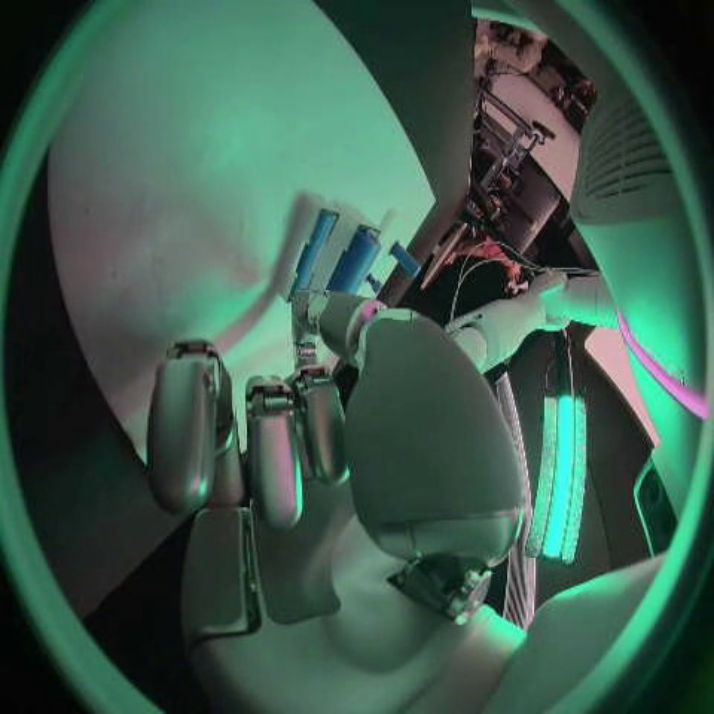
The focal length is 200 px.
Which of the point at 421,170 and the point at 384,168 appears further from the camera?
the point at 421,170

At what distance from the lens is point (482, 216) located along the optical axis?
52.5cm

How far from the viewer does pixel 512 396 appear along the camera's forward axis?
7.751 ft

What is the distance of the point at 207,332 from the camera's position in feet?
0.315

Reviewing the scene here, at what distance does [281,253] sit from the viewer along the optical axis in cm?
11.1

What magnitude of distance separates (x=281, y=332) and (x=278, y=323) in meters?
0.014

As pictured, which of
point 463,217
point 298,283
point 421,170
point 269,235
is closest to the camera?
point 269,235

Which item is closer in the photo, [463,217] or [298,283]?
[298,283]

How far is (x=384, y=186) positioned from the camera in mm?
148

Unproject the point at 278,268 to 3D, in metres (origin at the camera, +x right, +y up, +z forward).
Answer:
(-0.046, 0.044, 0.117)

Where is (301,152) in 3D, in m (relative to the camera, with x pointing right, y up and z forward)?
(-0.024, 0.077, 0.074)

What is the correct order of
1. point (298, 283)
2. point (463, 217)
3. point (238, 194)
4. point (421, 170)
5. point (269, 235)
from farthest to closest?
1. point (463, 217)
2. point (421, 170)
3. point (298, 283)
4. point (269, 235)
5. point (238, 194)

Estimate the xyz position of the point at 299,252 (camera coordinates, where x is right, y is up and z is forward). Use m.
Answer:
(-0.031, 0.050, 0.112)

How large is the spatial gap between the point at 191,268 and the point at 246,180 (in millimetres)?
38

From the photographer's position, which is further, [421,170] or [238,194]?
[421,170]

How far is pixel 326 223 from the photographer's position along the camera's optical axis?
105 mm

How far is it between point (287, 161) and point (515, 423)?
318.2 centimetres

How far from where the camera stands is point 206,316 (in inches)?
3.53

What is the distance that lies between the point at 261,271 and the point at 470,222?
737 millimetres

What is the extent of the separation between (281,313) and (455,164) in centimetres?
33.6

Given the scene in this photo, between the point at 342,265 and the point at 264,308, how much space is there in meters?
0.061

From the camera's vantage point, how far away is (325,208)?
0.099m

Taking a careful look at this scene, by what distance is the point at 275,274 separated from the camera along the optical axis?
119 mm
